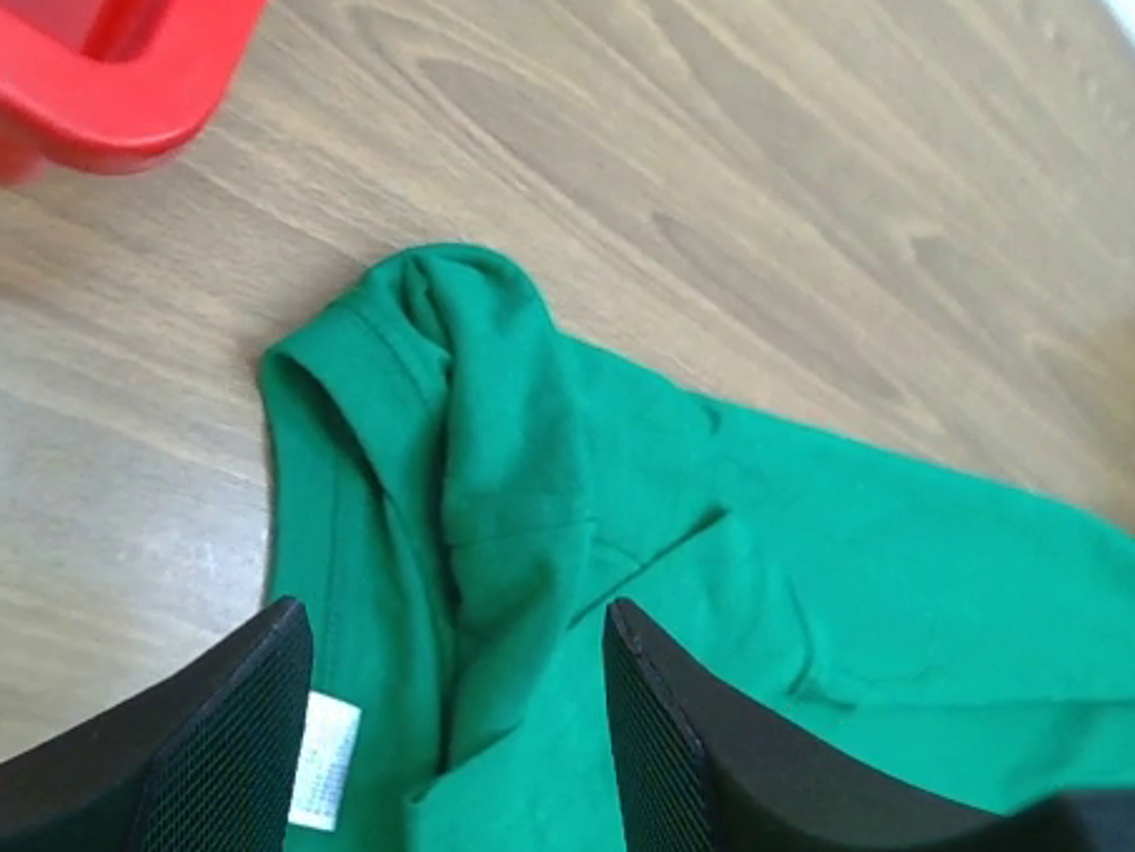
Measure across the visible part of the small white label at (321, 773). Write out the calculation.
Real size ≈ 3.1 cm
Edges: (310, 827), (336, 700)
Size in pixels = √((336 − 310)² + (827 − 700)²) = 130 px
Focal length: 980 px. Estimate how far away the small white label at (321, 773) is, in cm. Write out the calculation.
Depth = focal length × real size ÷ size in pixels = 980 × 3.1 ÷ 130 = 23.4 cm
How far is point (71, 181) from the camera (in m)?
0.221
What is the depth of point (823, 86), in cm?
38.9
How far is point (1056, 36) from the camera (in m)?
0.512
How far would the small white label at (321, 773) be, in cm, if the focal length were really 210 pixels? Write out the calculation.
Depth = focal length × real size ÷ size in pixels = 210 × 3.1 ÷ 130 = 5.0 cm
